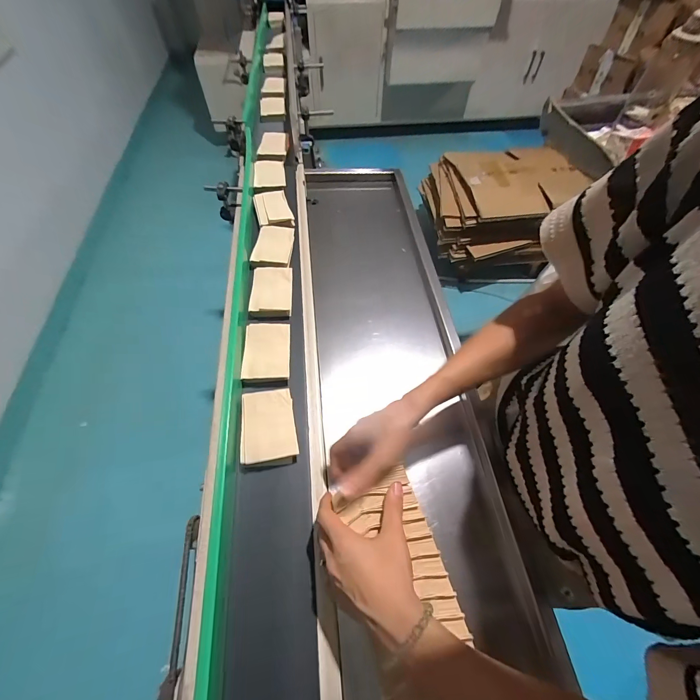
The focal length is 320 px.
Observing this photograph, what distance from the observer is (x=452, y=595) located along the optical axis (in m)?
0.335

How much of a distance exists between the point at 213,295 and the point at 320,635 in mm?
2336

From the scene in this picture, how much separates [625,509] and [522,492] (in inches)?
6.50

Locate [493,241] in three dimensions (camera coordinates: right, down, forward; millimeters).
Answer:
(705, -533, 1581)

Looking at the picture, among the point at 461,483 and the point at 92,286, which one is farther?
the point at 92,286

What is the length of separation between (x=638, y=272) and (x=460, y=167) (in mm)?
1735

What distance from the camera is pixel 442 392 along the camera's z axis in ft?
1.245

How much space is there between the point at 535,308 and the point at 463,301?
56.61 inches

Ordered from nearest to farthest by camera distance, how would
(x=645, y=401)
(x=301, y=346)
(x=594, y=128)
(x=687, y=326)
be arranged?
(x=687, y=326)
(x=645, y=401)
(x=301, y=346)
(x=594, y=128)

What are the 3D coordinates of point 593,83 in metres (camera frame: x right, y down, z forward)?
(1.421, -1.549, 1.879)

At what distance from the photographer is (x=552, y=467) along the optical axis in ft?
1.034

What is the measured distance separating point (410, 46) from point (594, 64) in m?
1.058

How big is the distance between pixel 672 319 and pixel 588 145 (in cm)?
69.5

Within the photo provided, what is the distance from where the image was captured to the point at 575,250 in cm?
30.9

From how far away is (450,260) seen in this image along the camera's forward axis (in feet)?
5.383

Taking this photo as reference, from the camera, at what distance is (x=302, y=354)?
0.594 meters

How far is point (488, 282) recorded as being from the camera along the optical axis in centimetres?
179.1

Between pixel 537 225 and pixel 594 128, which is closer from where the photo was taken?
pixel 594 128

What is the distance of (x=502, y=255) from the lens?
1.648 metres

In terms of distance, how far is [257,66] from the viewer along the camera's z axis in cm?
118.3

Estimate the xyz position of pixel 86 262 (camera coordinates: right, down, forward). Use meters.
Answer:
(-1.505, -0.497, 1.839)

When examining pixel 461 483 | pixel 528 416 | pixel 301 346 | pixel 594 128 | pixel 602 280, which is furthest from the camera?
pixel 594 128

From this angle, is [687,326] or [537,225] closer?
[687,326]
